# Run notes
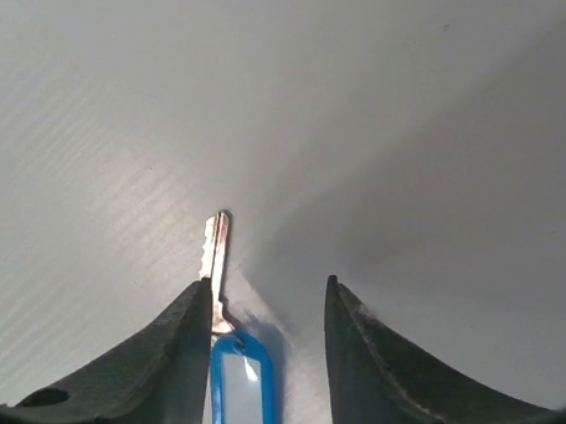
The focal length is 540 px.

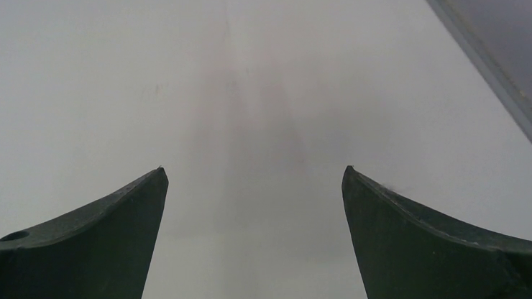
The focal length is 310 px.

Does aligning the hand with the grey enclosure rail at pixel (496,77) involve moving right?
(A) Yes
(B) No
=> (A) Yes
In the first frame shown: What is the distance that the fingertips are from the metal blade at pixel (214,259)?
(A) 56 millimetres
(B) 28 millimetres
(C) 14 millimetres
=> (B) 28 millimetres
